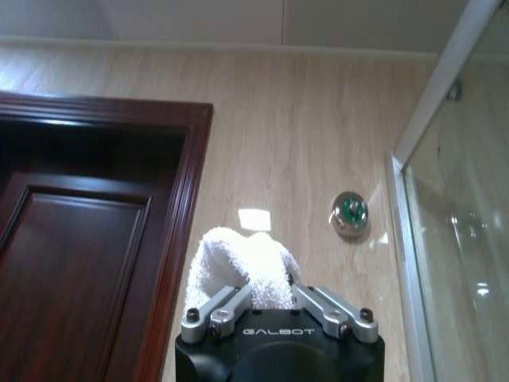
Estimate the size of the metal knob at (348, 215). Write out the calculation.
Actual size ≈ 9.0 cm
Edges: (330, 215), (367, 215)
Apparent size = 367 - 330 = 37 px
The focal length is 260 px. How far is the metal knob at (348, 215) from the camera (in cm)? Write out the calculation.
Distance from the camera = focal length × actual size / apparent size = 260 × 9.0 / 37 = 63.2 cm
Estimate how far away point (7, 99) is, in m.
0.858
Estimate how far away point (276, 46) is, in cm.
92.7
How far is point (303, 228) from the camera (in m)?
0.657
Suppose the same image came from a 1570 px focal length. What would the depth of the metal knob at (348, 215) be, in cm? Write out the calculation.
Distance from the camera = focal length × actual size / apparent size = 1570 × 9.0 / 37 = 381.9 cm
